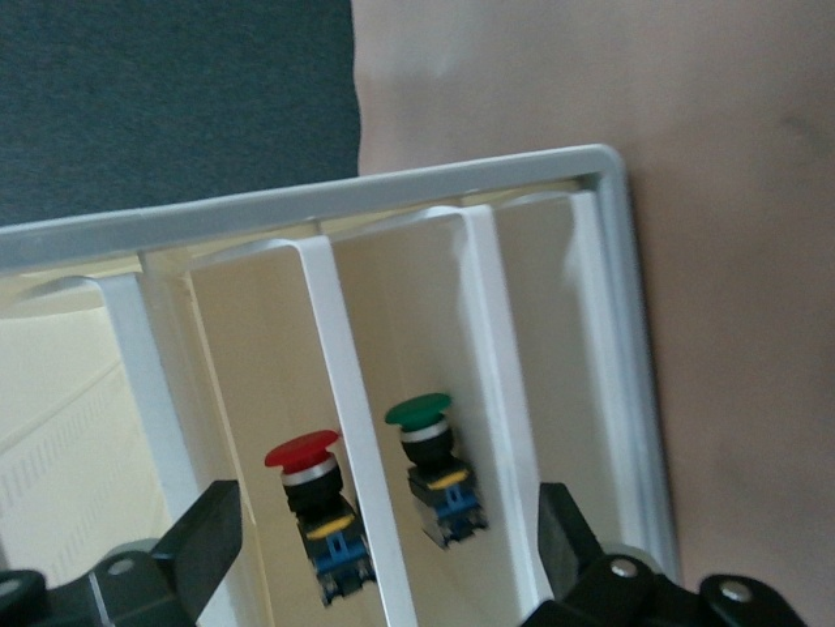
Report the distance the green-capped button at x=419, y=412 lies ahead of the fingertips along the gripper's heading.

11.3cm

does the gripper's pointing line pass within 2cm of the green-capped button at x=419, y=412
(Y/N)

Y

